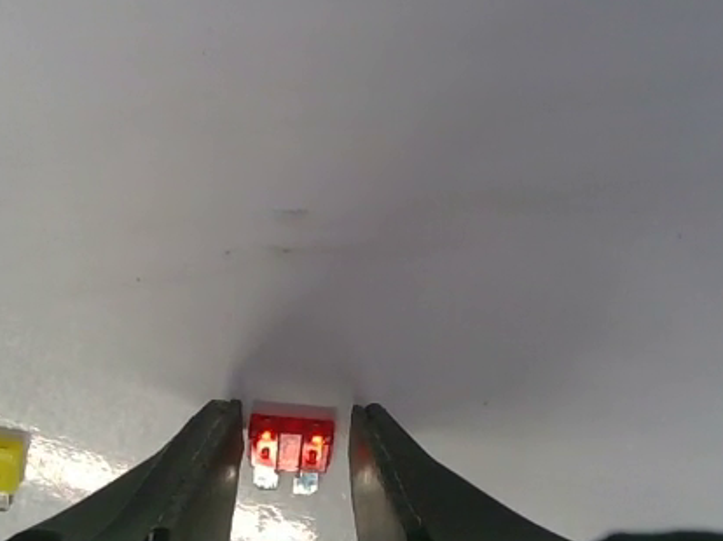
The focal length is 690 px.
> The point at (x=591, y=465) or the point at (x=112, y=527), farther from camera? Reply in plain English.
The point at (x=591, y=465).
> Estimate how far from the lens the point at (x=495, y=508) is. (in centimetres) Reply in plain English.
The point at (x=495, y=508) sits about 8.6 centimeters away.
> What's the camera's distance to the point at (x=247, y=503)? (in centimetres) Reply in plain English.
About 15.3 centimeters from the camera.
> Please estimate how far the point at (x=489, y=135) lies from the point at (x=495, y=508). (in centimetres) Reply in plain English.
Best guess: 7.4 centimeters.
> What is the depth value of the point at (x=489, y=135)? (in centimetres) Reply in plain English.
About 13.4 centimeters.
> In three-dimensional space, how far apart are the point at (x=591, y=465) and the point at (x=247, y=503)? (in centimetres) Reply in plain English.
The distance is about 7.8 centimeters.
